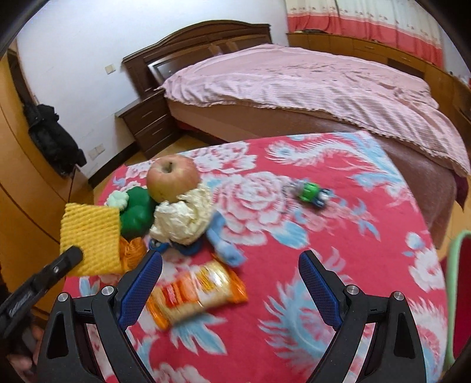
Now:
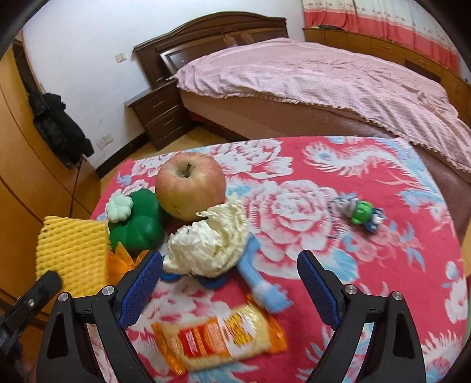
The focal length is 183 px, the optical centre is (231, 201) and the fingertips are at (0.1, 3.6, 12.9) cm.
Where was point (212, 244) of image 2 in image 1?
[186, 215]
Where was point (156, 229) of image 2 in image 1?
[148, 215]
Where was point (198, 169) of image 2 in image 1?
[178, 166]
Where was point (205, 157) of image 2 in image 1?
[183, 157]
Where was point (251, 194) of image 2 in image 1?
[221, 185]
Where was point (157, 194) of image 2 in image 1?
[148, 188]
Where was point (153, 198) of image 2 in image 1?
[145, 193]
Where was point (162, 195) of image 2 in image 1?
[151, 186]
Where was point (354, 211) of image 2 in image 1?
[303, 191]
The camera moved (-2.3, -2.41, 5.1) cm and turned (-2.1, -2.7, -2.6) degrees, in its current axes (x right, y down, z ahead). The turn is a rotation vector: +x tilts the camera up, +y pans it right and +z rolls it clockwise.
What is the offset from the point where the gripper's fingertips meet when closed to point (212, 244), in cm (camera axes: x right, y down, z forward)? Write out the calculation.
Same point in image 1: (186, 215)
Lens distortion: small
Without the rotation = (186, 215) rotated by (2.1, 2.7, 2.6) degrees = (195, 206)
Shift in y = 206 - 244 = -38 px
Pixels from centre = 206 - 201 = 5 px
Depth = (focal length × move down - pixels from centre × move ahead) / shift = (183 × (-2.41) - 5 × 5.1) / (-38) = (-441.03 - 25.5) / (-38) = -466.53 / (-38) = 12.3 cm
Right of the camera = (x - centre x) × depth / focal length = (212 - 231) × 12.3 / 183 = -1.3 cm
Down from the camera = (y - centre y) × depth / focal length = (244 - 201) × 12.3 / 183 = 2.9 cm
Offset = (right, down, depth) - fingertips = (-1.3, 2.9, 12.3) - (0.1, 3.6, 12.9) = (-1.4, -0.7, -0.6) cm
Between the fingers? yes
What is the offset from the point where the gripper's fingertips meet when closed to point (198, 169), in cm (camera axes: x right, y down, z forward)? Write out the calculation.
Same point in image 1: (178, 166)
Lens distortion: too large to triangulate
Depth ≈ 15.7 cm
Right of the camera = (x - centre x) × depth / focal length = (198 - 231) × 15.7 / 183 = -2.8 cm
Down from the camera = (y - centre y) × depth / focal length = (169 - 201) × 15.7 / 183 = -2.7 cm
Offset = (right, down, depth) - fingertips = (-2.8, -2.7, 15.7) - (0.1, 3.6, 12.9) = (-2.9, -6.3, 2.8) cm
Between the fingers? no
